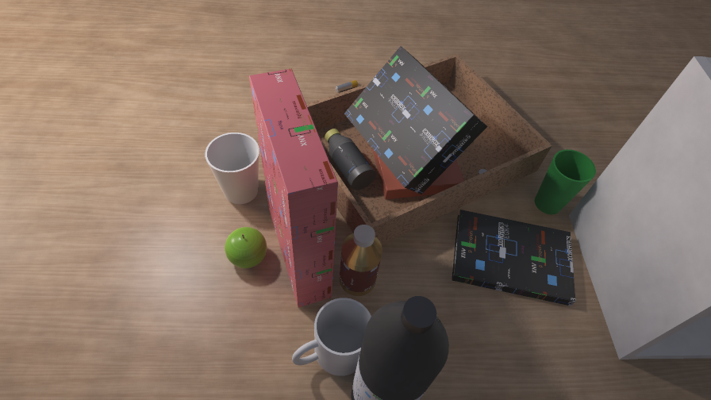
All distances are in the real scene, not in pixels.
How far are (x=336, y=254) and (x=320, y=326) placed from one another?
14.9 centimetres

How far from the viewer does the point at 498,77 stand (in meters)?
1.101

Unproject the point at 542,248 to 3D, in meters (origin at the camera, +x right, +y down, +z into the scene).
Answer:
(0.324, 0.085, 0.810)

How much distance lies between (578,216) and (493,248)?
180mm

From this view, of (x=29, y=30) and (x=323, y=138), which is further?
(x=29, y=30)

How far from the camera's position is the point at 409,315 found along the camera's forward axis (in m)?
0.415

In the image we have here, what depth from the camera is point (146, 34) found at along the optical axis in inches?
43.66

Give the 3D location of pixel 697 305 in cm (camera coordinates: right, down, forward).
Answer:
(42.0, 12.9, 57.4)

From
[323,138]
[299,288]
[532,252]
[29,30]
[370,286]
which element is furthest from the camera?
[29,30]

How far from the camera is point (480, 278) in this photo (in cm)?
76.9

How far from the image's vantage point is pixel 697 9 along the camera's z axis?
4.369 ft

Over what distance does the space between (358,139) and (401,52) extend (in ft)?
0.658

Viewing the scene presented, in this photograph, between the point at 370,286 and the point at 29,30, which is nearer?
the point at 370,286

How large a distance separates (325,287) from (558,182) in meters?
0.435

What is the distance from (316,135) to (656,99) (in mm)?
941

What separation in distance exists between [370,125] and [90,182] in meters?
0.519

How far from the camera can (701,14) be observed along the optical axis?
1318 mm

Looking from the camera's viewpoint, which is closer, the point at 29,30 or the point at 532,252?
the point at 532,252

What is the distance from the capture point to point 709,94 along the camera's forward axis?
0.561 m

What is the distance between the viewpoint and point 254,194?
0.846 meters

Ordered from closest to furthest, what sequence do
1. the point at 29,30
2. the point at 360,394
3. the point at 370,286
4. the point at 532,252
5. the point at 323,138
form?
the point at 360,394
the point at 370,286
the point at 532,252
the point at 323,138
the point at 29,30

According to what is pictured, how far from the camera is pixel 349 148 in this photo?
0.868m

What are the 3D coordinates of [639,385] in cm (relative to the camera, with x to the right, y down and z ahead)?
(42.7, 27.8, 70.3)
